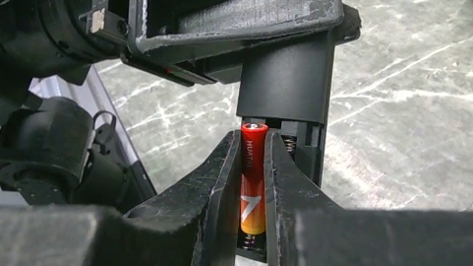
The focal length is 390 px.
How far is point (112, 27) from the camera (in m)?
0.157
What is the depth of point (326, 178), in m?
0.365
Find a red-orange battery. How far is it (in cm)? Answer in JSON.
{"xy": [253, 132], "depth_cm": 14.0}
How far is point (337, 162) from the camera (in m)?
0.371
